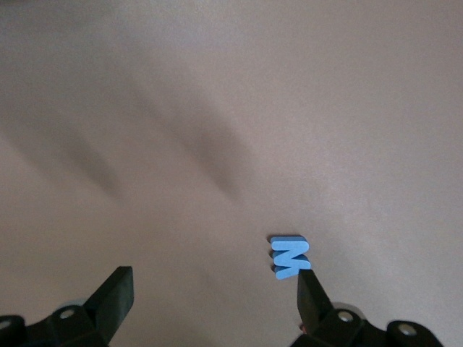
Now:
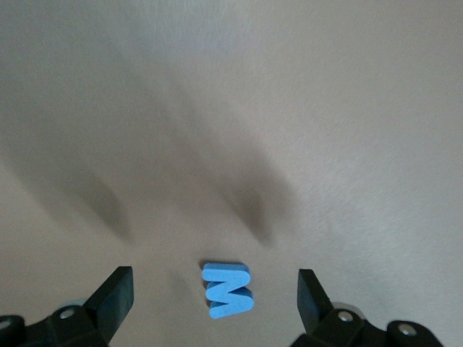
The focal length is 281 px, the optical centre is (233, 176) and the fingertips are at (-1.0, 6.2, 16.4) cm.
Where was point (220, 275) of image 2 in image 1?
[285, 245]
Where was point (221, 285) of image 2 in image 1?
[286, 253]
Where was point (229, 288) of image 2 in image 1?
[292, 255]
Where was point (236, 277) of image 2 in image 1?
[298, 246]
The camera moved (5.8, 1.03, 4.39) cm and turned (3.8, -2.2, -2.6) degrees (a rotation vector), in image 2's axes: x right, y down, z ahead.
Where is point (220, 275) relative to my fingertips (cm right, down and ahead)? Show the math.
Match in image 1: (285, 245)
Lens distortion: small
Without the rotation = (285, 245) rotated by (-3.8, 2.2, 2.6) degrees = (294, 268)
Parallax in x = 294 - 220 = 74 px
Pixels from centre = 294 - 233 = 61 px
Depth = (focal length × move right - pixels from centre × move ahead) / parallax = (281 × 5.8 - 61 × 4.39) / 74 = (1629.8 - 267.79) / 74 = 1362.01 / 74 = 18.4 cm
Right of the camera = (x - centre x) × depth / focal length = (220 - 233) × 18.4 / 281 = -0.9 cm
Down from the camera = (y - centre y) × depth / focal length = (275 - 176) × 18.4 / 281 = 6.5 cm
From the fingertips = (right, down, depth) - fingertips = (-0.9, 6.5, 18.4) - (-1.0, 6.2, 16.4) = (0.1, 0.3, 2.0) cm
Between the fingers? no
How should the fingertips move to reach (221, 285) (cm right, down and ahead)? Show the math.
Match in image 1: (286, 253)
Lens distortion: small
Without the rotation = (286, 253) rotated by (-3.8, 2.2, 2.6) degrees = (294, 277)
Parallax in x = 294 - 221 = 73 px
Pixels from centre = 294 - 233 = 61 px
Depth = (focal length × move right - pixels from centre × move ahead) / parallax = (281 × 5.8 - 61 × 4.39) / 73 = (1629.8 - 267.79) / 73 = 1362.01 / 73 = 18.7 cm
Right of the camera = (x - centre x) × depth / focal length = (221 - 233) × 18.7 / 281 = -0.8 cm
Down from the camera = (y - centre y) × depth / focal length = (285 - 176) × 18.7 / 281 = 7.3 cm
From the fingertips = (right, down, depth) - fingertips = (-0.8, 7.3, 18.7) - (-1.0, 6.2, 16.4) = (0.2, 1.1, 2.3) cm
Between the fingers? no
